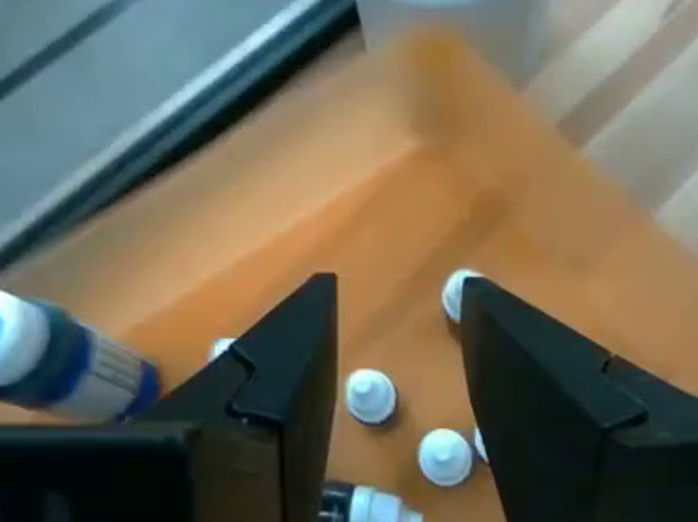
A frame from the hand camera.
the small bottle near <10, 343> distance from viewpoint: 18.1 cm
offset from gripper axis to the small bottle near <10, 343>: left by 11.4 cm / down by 4.7 cm
